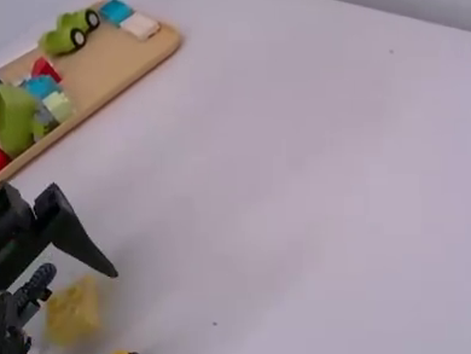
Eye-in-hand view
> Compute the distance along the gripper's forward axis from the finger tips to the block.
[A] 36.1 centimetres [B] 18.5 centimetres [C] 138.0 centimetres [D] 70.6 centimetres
[B]
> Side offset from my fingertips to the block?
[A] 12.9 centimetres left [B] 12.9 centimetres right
[A]
